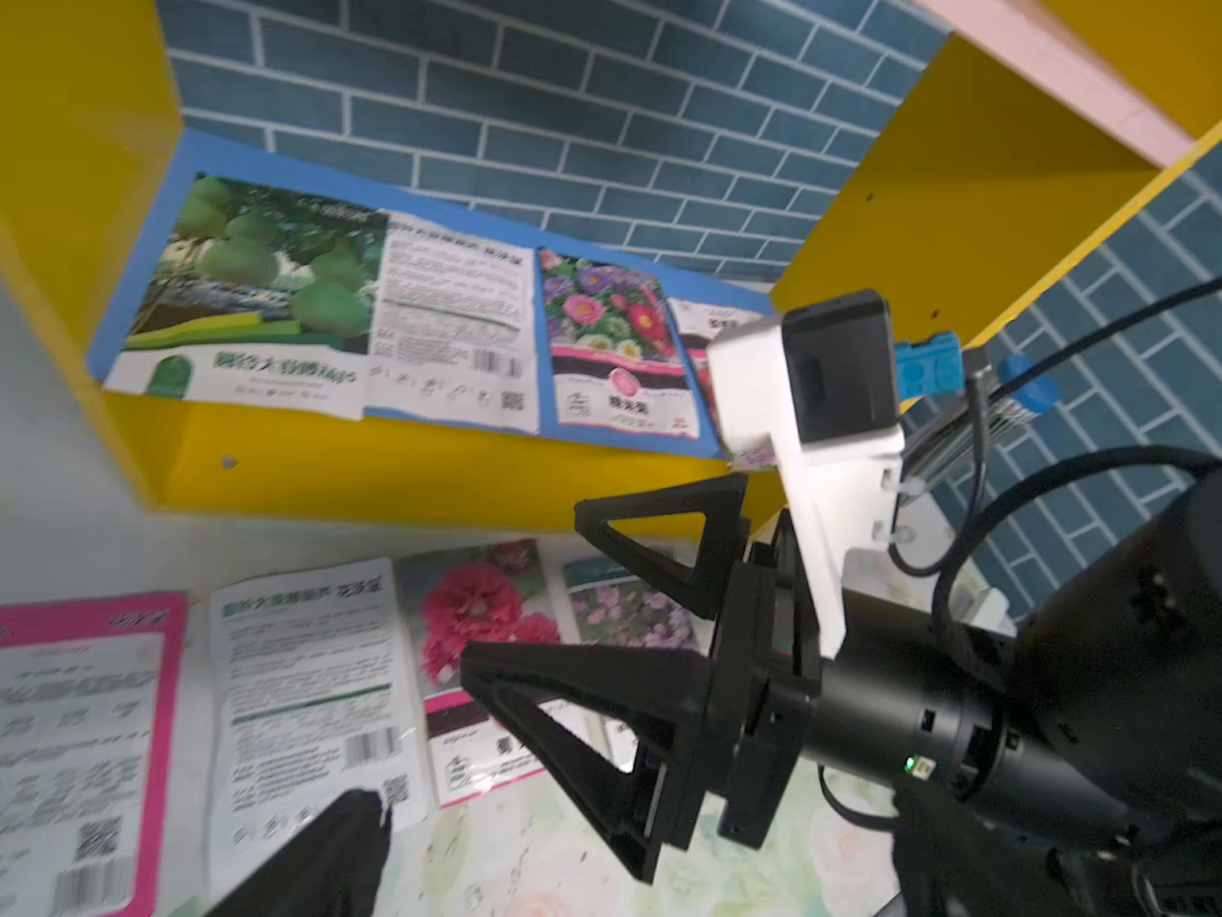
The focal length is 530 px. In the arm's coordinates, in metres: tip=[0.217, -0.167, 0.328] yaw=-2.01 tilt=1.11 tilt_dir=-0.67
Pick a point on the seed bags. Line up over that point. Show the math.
Seed bags: at (262, 302)
Spot straight below the gripper: (430, 854)
Gap right in the picture: about -0.160 m
Gap up in the picture: about 0.251 m
Picture right, in the arm's axes = (cos(yaw), sin(yaw)) = (cos(-2.01), sin(-2.01)) = (-0.425, -0.905)
Picture up, in the arm's axes = (-sin(yaw), cos(yaw)) = (0.905, -0.425)
Move = gap right * picture right + gap up * picture up = -0.160 * (-0.425, -0.905) + 0.251 * (0.905, -0.425) = (0.295, 0.038) m
Target = tip + move = (0.217, -0.167) + (0.295, 0.038) = (0.512, -0.129) m
Length of the move = sqrt(0.295^2 + 0.038^2) = 0.297 m
Lined up before moving (within 0.02 m)? 0.297 >= 0.02, so no
